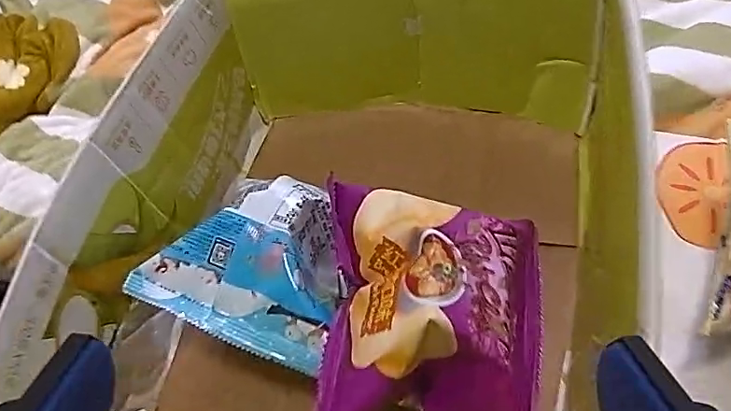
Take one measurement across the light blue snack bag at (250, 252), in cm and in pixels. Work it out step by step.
Real size ≈ 8.7 cm
Edge pixels: (216, 337), (282, 175)
Apparent size = √((282 - 216)² + (337 - 175)²) = 175 px
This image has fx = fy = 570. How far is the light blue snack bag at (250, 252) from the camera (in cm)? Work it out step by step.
Distance from the camera = focal length × real size / apparent size = 570 × 8.7 / 175 = 28.3 cm
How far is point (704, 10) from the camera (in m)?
0.653
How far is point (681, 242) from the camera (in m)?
0.297
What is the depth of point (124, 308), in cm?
29.0
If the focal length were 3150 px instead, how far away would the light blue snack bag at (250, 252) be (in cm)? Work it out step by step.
Distance from the camera = focal length × real size / apparent size = 3150 × 8.7 / 175 = 156.6 cm
